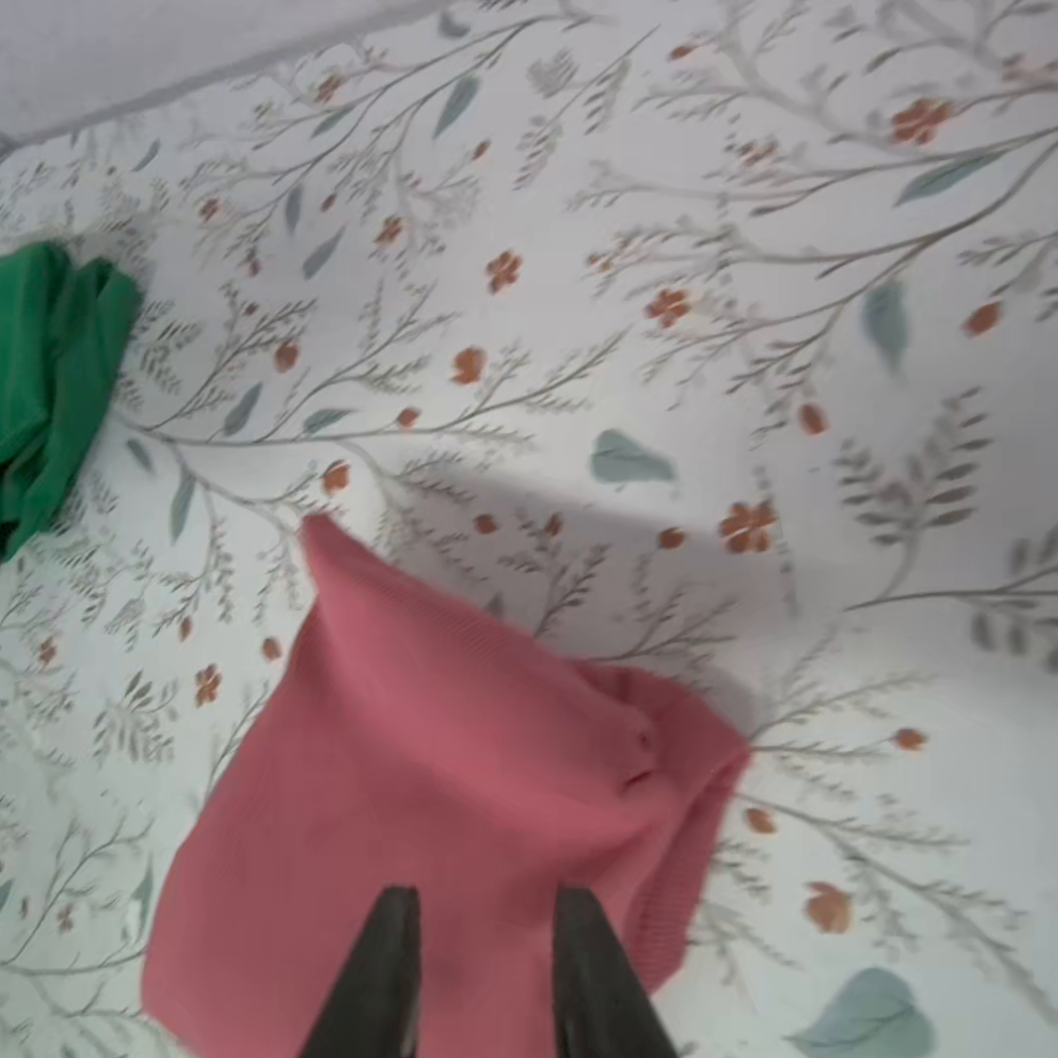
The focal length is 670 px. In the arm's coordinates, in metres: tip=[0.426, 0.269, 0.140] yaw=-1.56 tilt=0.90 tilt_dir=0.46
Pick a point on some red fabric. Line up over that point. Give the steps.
Red fabric: pixel (427, 772)
Going straight down, the gripper lands at: (647, 860)
Error right in the image ≈ -0.066 m
Error up in the image ≈ 0.021 m
Image right, in the arm's axes = (cos(yaw), sin(yaw)) = (cos(-1.56), sin(-1.56)) = (0.011, -1.000)
Image up, in the arm's axes = (-sin(yaw), cos(yaw)) = (1.000, 0.011)
Move = error right · image right + error up · image up = -0.066 · (0.011, -1.000) + 0.021 · (1.000, 0.011) = (0.020, 0.066) m
Goal = tip + move = (0.426, 0.269) + (0.020, 0.066) = (0.446, 0.335) m
Length of the move = √(0.020² + 0.066²) = 0.069 m
Lined up to begin with (within 0.02 m)? 0.069 ≥ 0.02, so no
